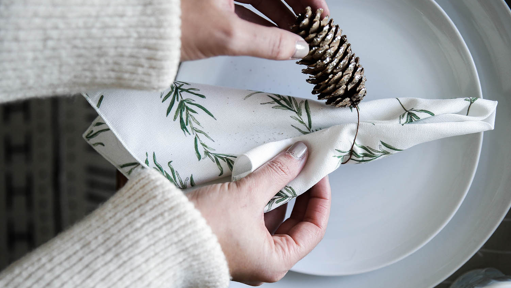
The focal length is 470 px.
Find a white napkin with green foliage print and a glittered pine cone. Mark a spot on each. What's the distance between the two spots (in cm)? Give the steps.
White napkin with green foliage print: at (264, 130), depth ≈ 34.8 cm
Glittered pine cone: at (329, 60), depth ≈ 32.7 cm
Offset in the image plane ≈ 6.7 cm
Depth offset = 34.8 - 32.7 = 2.1 cm
Distance = sqrt(offset in the image plane^2 + depth offset^2) = sqrt(6.7^2 + 2.1^2) = 7.0 cm
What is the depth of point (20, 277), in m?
0.280
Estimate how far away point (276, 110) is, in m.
0.350
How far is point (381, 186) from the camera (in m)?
0.389
